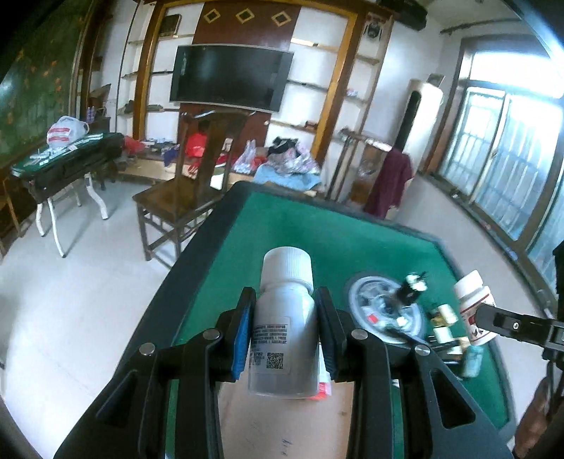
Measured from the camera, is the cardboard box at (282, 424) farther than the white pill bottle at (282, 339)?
Yes
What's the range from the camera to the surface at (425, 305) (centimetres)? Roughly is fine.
Estimated at 45 cm.
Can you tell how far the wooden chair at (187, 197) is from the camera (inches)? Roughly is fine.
Looks like 42 in.
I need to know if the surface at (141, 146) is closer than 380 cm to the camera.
Yes
